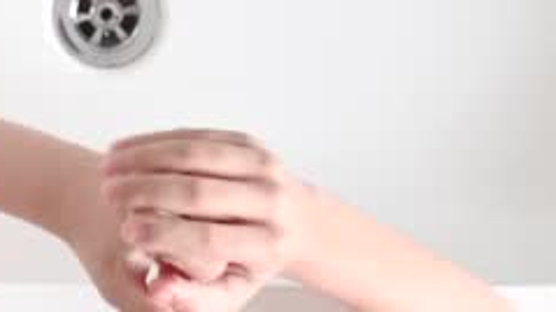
camera to the chrome drain cover distance pls
Reply in plain English. -> Somewhere near 1.24 metres.
